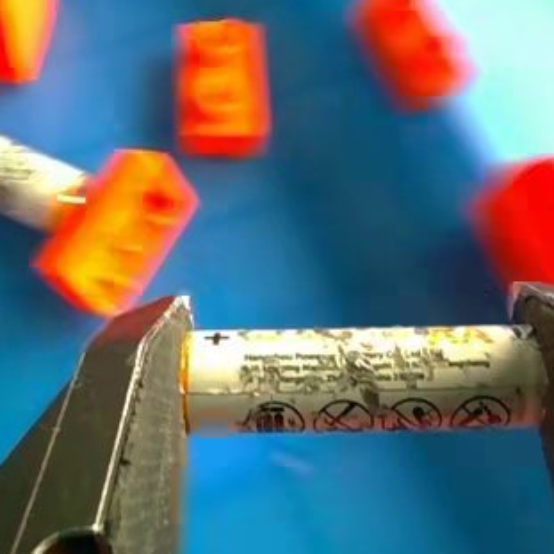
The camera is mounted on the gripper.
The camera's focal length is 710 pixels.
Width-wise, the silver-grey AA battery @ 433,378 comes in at 1.3 cm.
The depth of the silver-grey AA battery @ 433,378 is 9.1 cm.
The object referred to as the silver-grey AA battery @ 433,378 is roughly 4.7 cm long.
